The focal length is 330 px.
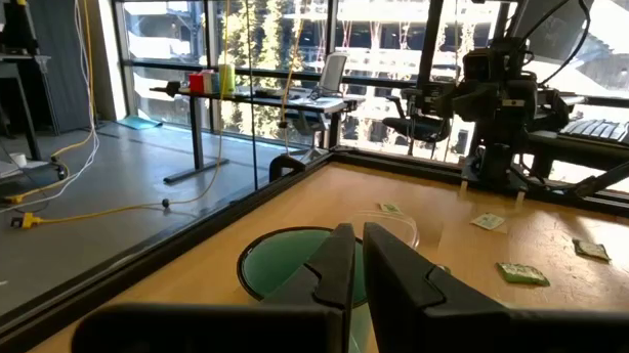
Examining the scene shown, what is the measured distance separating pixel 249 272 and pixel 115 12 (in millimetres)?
4270

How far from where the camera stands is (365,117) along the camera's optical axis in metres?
2.943

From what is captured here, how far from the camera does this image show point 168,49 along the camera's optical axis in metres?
3.551

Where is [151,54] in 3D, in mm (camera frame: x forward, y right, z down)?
(3644, -1799, -1342)

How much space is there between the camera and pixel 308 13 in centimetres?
291.3

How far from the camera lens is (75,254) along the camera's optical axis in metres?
1.617

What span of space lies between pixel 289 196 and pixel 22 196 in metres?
2.350

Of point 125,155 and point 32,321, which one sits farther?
point 125,155

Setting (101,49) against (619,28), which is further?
(101,49)

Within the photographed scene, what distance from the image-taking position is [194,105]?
2.527 metres

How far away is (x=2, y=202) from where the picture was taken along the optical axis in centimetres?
202.9

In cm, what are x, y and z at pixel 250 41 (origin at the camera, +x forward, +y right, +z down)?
(314.8, -60.7, -128.3)

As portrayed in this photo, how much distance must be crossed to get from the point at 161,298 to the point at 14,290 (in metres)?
1.555

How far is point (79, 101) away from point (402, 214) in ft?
12.361

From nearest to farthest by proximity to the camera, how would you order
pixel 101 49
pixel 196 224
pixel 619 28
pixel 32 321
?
pixel 32 321 → pixel 196 224 → pixel 619 28 → pixel 101 49

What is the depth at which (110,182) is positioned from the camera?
2404 mm

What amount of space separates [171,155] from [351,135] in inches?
65.35

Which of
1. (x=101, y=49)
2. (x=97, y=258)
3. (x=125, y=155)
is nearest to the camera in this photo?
(x=97, y=258)

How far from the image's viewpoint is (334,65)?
2.648 meters

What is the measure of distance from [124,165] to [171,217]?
41.67 inches

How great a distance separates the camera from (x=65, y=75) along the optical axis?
121.97 inches

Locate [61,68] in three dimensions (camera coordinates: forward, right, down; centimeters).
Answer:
(305.8, -233.9, -100.6)

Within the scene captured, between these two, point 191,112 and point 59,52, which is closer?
point 191,112
